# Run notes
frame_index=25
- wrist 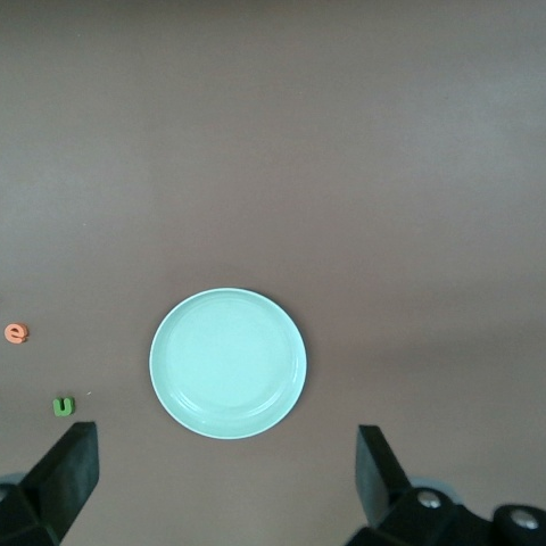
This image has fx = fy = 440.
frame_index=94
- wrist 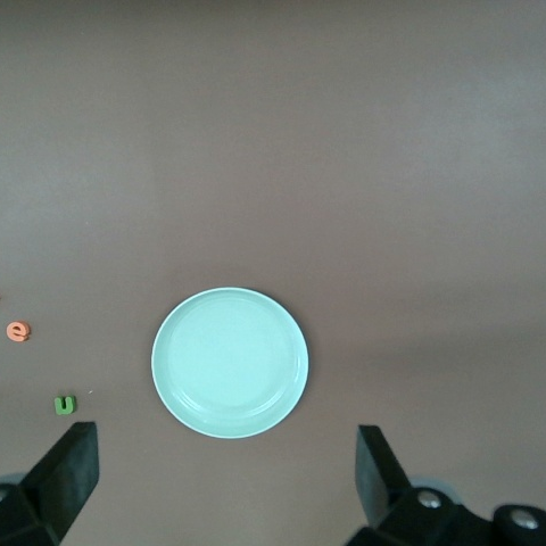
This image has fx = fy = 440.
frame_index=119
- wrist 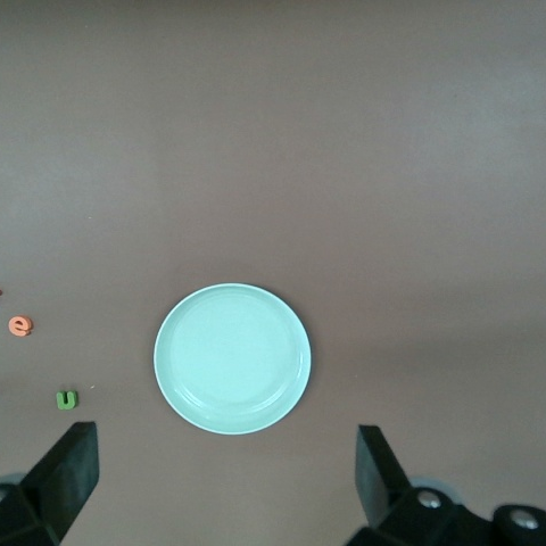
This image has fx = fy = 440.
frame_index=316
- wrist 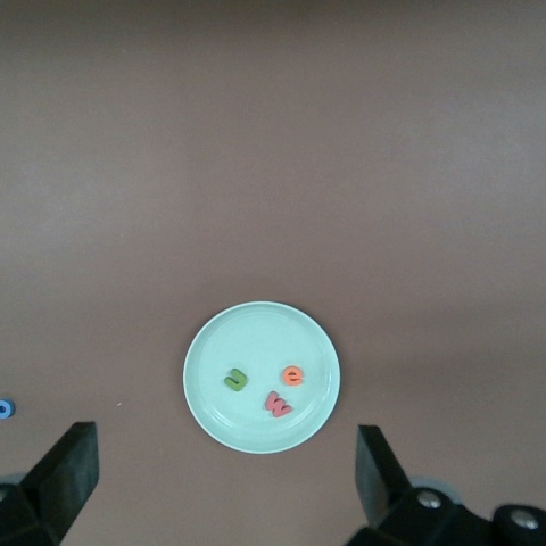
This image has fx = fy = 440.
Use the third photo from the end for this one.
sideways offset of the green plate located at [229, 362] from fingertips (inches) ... 1 to the left
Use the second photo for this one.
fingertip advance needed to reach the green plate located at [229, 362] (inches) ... 16
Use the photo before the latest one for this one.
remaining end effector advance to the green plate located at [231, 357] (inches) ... 16
